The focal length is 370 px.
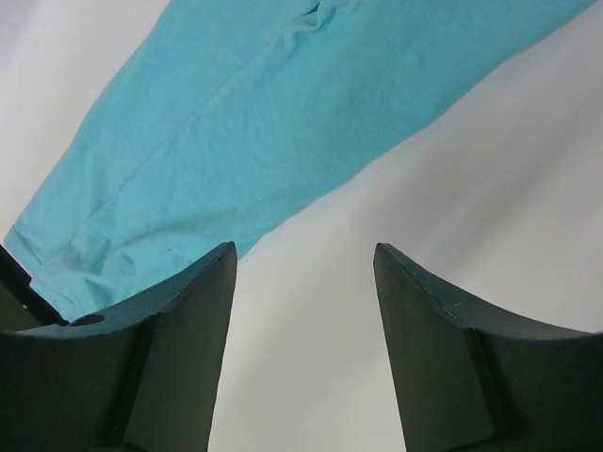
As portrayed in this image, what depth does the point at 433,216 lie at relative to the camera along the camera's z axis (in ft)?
0.865

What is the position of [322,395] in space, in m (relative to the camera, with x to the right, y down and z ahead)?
(0.005, 0.144, 0.296)

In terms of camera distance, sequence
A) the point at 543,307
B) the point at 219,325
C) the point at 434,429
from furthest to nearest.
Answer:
1. the point at 543,307
2. the point at 219,325
3. the point at 434,429

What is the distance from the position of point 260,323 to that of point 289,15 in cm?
23.6

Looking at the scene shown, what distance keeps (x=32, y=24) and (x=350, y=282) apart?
1.299 feet

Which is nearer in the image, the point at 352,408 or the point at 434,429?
the point at 434,429

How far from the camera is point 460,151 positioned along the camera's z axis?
0.839 feet

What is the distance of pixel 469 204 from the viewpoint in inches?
10.12

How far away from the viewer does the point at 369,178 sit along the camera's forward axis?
27.3 centimetres

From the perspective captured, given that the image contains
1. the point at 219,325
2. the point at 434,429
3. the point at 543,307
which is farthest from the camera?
the point at 543,307

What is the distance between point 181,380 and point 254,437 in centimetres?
27.7

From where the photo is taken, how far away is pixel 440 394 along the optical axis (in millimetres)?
79

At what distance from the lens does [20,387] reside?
42 mm

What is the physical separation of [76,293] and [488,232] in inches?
14.29

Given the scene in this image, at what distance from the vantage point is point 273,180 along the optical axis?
28.2 centimetres

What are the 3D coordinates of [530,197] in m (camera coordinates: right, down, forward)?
(0.141, -0.012, 0.246)

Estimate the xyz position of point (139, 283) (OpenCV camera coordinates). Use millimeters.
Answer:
(-157, 61, 327)

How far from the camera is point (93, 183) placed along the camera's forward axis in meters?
0.344

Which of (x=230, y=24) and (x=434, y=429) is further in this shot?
(x=230, y=24)

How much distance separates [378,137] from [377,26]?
71 mm

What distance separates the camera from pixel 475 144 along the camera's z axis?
0.830 ft

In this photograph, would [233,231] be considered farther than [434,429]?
Yes

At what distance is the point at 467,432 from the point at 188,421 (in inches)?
2.61
